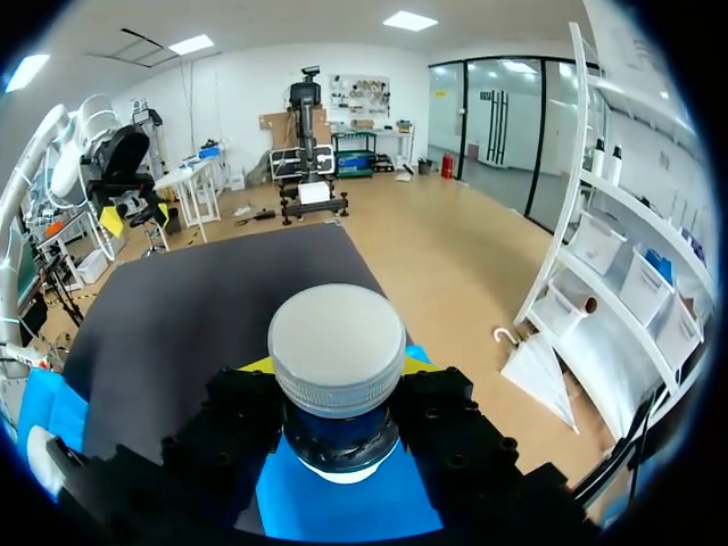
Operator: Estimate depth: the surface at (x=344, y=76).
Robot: 3.20 m.
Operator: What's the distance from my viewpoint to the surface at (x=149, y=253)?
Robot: 1.91 m.
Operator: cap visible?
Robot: Yes.
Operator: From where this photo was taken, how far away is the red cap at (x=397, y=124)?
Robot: Not visible.
